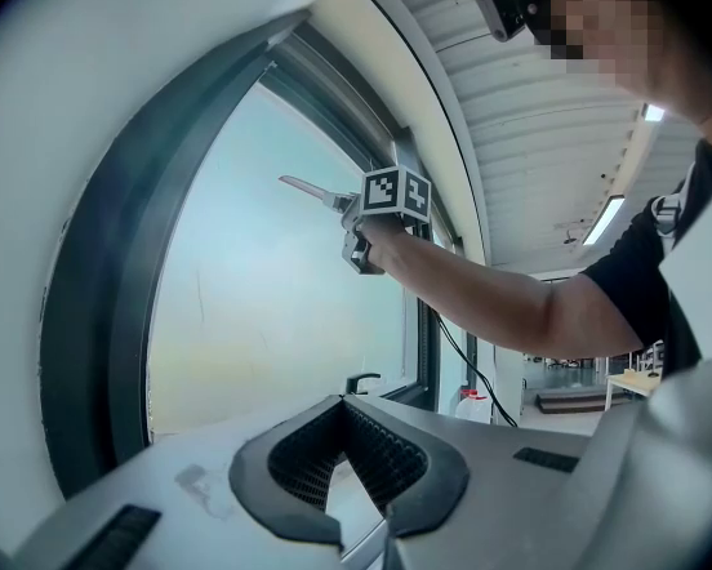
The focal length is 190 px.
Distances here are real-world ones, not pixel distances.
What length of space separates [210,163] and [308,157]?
276mm

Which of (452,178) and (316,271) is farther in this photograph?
(452,178)

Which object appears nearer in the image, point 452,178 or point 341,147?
point 341,147

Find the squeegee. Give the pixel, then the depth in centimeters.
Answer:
(307, 187), 38.0 centimeters

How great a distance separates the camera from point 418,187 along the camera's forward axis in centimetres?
25.4

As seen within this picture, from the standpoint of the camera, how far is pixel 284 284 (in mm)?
362

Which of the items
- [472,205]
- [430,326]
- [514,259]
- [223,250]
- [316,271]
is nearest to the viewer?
[223,250]

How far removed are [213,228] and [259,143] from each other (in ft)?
0.805

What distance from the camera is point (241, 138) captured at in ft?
1.060

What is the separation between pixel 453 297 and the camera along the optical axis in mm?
236

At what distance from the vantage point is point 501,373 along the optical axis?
8.205 ft

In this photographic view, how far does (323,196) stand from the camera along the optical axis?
0.358 metres

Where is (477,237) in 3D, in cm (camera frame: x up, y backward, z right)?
(63.3, -236.6, 160.3)

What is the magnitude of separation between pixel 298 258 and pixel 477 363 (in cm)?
340.3

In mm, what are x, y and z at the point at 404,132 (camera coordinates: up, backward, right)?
(1015, -1121, 334)

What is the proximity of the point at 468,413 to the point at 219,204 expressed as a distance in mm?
1843

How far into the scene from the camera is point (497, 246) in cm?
290.3

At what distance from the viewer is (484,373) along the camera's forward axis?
264.7 cm
